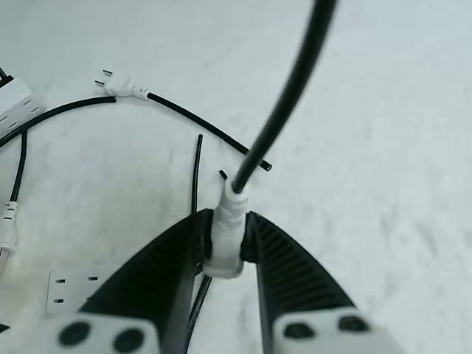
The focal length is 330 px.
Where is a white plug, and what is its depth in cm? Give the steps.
Pixel: (223, 251)
Opposite edges: (212, 225), (244, 231)
Size in pixels = √((244 − 212)² + (231 − 225)²) = 33 px
True size ≈ 1.3 cm
Depth = focal length × true size / size in pixels = 330 × 1.3 / 33 = 13.0 cm
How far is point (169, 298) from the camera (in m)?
0.088
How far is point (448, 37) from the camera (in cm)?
27.5
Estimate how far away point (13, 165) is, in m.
0.279
